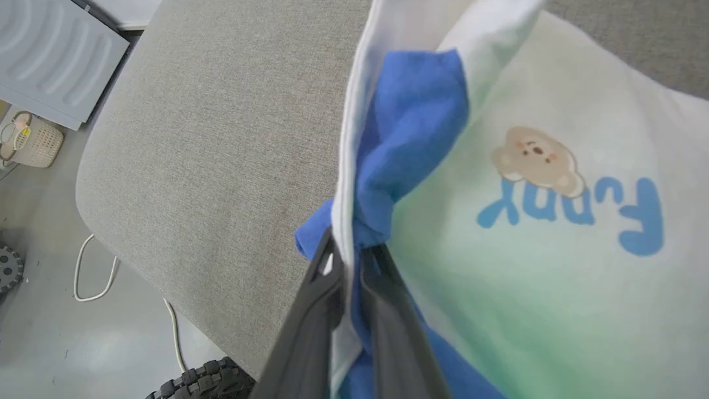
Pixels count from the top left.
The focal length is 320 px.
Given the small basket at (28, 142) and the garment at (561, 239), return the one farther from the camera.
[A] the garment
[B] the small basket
[B]
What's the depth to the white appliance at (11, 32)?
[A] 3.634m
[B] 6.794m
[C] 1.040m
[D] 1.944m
[C]
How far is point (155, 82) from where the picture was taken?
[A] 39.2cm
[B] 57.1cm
[A]
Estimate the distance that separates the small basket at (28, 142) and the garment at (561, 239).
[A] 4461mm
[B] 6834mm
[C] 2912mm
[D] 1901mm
[D]
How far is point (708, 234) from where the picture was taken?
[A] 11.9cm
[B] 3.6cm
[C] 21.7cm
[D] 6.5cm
[A]
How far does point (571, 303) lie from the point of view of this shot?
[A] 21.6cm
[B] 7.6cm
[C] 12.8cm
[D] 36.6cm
[C]
